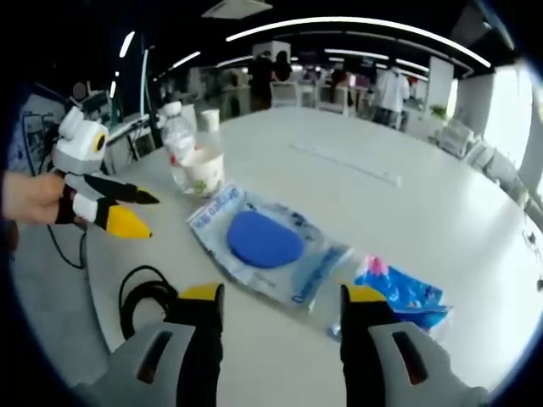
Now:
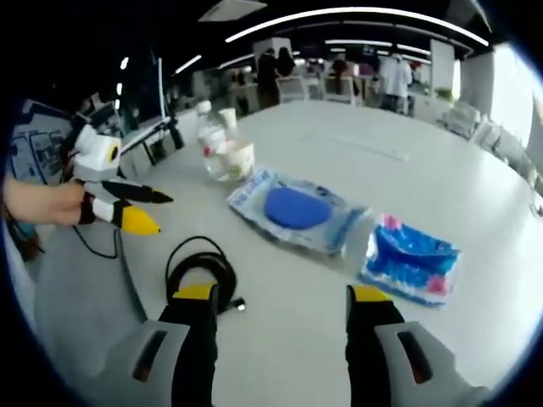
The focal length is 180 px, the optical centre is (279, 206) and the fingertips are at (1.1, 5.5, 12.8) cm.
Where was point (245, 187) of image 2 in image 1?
[209, 207]
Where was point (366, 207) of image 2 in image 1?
[347, 246]
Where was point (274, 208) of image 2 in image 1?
[238, 237]
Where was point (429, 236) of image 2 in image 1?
[417, 280]
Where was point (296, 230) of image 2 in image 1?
[260, 269]
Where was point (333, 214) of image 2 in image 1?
[307, 252]
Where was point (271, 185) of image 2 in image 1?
[238, 206]
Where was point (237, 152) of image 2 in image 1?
[203, 165]
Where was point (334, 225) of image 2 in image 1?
[306, 268]
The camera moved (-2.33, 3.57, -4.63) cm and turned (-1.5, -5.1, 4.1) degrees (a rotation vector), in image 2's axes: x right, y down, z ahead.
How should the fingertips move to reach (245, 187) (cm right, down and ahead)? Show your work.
Same point in image 1: (209, 207)
Lens distortion: small
With the camera's turn undone = (209, 207) rotated by (1.5, 5.1, -4.1) degrees = (227, 207)
Parallax in y = 207 - 187 = 20 px
Pixels from centre = 207 - 206 = 1 px
Depth = (focal length × move down - pixels from centre × move ahead) / parallax = (180 × 3.57 - 1 × (-4.63)) / 20 = (642.6 - (-4.63)) / 20 = 647.23 / 20 = 32.4 cm
Right of the camera = (x - centre x) × depth / focal length = (245 - 279) × 32.4 / 180 = -6.1 cm
Down from the camera = (y - centre y) × depth / focal length = (187 - 206) × 32.4 / 180 = -3.4 cm
From the fingertips = (right, down, depth) - fingertips = (-6.1, -3.4, 32.4) - (1.1, 5.5, 12.8) = (-7.2, -8.9, 19.6) cm
Between the fingers? no
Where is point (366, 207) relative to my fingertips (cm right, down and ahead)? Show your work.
Same point in image 1: (347, 246)
Lens distortion: too large to triangulate
Estimated depth ≈ 25.0 cm
Right of the camera ≈ 13.1 cm
Down from the camera ≈ 0.1 cm
From the fingertips = (right, down, depth) - fingertips = (13.1, 0.1, 25.0) - (1.1, 5.5, 12.8) = (12.0, -5.4, 12.2) cm
Between the fingers? no
